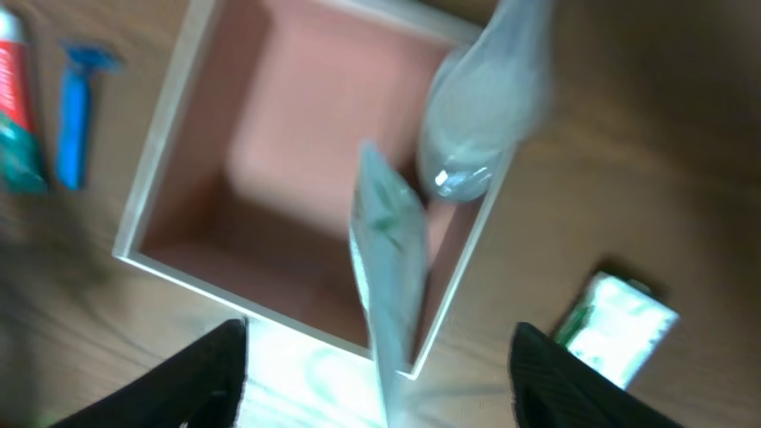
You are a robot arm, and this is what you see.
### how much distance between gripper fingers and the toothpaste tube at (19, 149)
It measures 374 mm.

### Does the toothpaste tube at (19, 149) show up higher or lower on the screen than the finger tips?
In the image, the toothpaste tube at (19, 149) appears higher than the finger tips.

